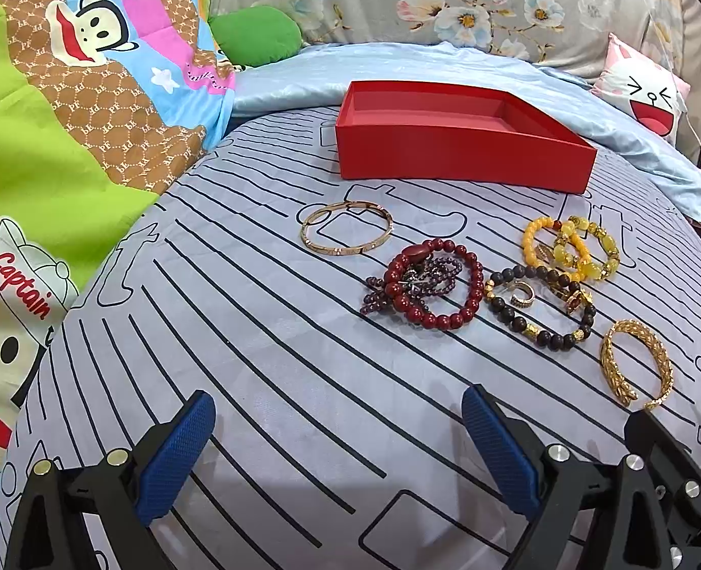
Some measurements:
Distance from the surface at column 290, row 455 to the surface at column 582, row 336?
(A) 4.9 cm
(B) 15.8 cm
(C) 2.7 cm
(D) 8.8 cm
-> (B)
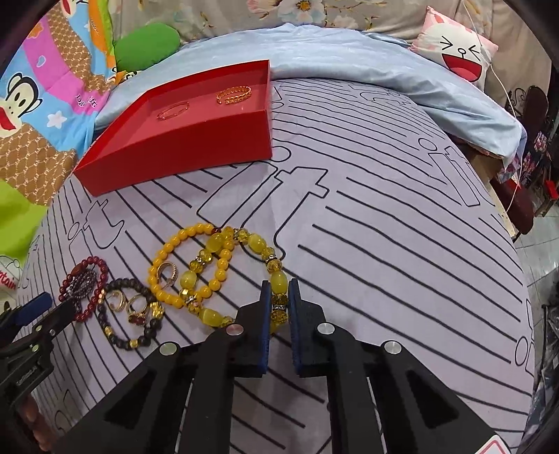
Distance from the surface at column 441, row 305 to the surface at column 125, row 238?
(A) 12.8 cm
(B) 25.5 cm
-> (B)
